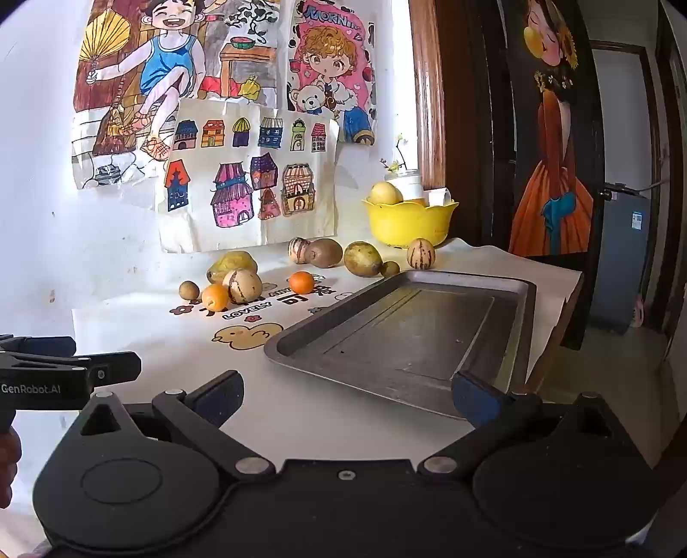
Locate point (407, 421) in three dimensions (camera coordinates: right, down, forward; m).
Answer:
(0.038, 0.079, 0.189)

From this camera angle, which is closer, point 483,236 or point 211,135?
point 211,135

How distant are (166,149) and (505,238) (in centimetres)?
94.4

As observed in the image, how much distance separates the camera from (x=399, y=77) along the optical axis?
686 millimetres

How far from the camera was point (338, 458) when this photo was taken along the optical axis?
0.535ft

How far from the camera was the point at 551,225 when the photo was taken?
38.99 inches

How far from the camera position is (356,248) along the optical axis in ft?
1.555

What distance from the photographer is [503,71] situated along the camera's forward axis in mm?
743

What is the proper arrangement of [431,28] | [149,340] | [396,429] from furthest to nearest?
[431,28]
[149,340]
[396,429]

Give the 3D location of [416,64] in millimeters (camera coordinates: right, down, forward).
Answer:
(178, -584, 646)

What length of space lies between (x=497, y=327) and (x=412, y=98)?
25.92 inches

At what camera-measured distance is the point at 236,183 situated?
0.509 meters

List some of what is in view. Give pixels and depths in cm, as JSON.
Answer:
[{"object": "tray", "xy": [300, 343], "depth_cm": 28.7}]

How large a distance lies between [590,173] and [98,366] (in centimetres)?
157.8

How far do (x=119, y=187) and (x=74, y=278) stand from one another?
0.509 feet

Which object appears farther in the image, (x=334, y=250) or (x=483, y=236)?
(x=483, y=236)

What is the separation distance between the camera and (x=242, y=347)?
0.286m

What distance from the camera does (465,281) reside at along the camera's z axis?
42.9 cm
